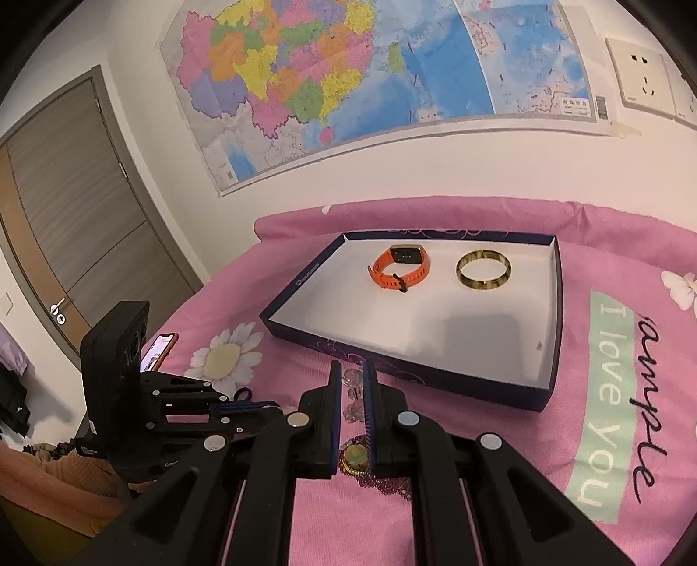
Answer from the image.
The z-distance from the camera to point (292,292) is 0.338m.
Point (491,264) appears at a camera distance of 0.270m.
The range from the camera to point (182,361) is 0.341m.
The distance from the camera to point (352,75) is 0.313m.
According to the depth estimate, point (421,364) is 0.174m from the camera.
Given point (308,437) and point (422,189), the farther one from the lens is point (422,189).
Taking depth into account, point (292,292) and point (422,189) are 0.246m apart.
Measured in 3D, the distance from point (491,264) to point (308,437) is 0.272m.
